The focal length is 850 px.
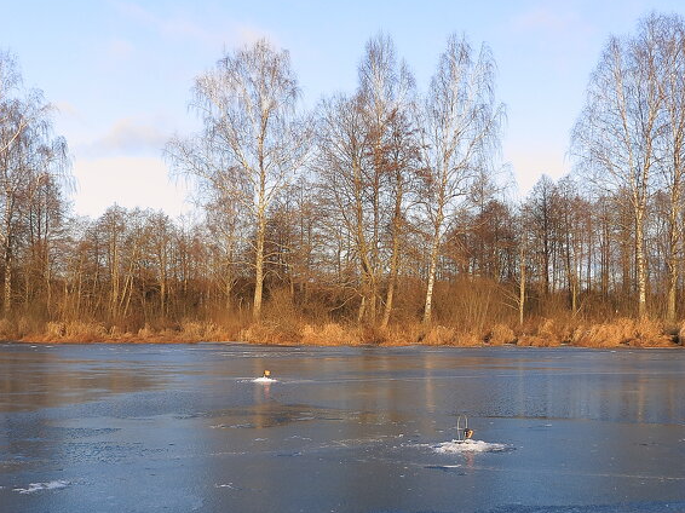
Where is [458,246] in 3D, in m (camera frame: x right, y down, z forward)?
(4.58, -0.39, 33.68)

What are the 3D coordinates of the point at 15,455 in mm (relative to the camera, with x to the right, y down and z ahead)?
(-2772, 1692, 7241)

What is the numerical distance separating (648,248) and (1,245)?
109ft

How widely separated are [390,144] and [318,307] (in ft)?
22.6

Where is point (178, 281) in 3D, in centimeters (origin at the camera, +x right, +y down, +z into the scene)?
(-1044, 165, 5517)

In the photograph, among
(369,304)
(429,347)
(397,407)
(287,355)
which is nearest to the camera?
(397,407)

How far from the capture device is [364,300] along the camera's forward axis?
33209 millimetres

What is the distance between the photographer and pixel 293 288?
1378 inches

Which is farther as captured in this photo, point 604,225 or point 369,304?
point 604,225

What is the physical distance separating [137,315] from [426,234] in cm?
1336

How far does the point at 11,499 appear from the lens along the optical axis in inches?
216

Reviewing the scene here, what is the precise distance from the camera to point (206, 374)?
53.8 ft

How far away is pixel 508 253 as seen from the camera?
59467 millimetres

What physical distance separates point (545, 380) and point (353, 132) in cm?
2082

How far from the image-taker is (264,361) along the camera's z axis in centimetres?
2069

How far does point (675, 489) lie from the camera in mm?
5632

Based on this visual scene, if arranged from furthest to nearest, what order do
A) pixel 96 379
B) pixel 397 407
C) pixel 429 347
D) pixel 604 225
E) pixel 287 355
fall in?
pixel 604 225 > pixel 429 347 > pixel 287 355 > pixel 96 379 > pixel 397 407

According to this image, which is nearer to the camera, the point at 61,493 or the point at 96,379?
the point at 61,493

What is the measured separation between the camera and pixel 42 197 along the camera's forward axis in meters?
51.4

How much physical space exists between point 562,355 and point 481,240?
21086mm

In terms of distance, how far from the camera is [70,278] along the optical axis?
5305cm

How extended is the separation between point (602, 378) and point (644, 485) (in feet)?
32.5

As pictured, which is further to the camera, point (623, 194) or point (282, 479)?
point (623, 194)
